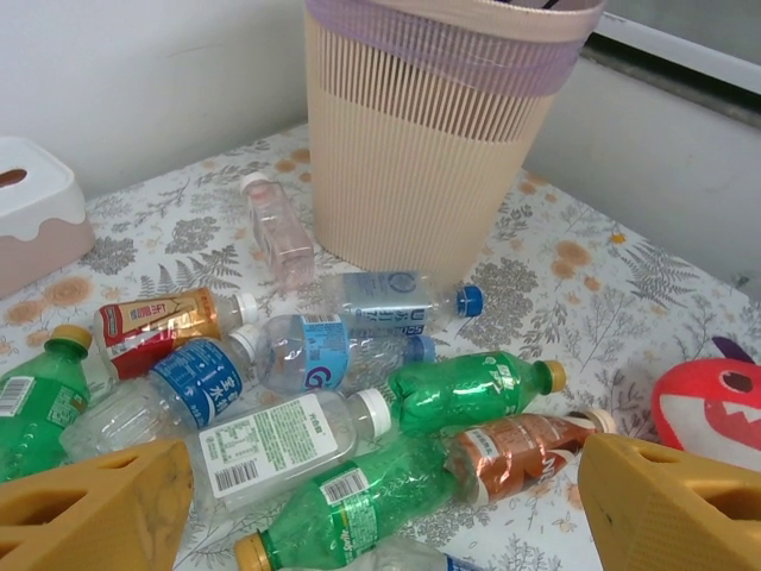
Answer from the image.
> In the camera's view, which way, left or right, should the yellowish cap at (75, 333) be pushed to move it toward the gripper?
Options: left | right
right
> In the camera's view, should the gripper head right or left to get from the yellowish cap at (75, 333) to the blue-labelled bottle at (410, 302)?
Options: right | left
right
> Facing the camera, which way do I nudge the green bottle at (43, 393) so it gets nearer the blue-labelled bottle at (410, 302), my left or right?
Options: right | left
left
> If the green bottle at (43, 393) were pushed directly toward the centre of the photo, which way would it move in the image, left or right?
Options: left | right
right
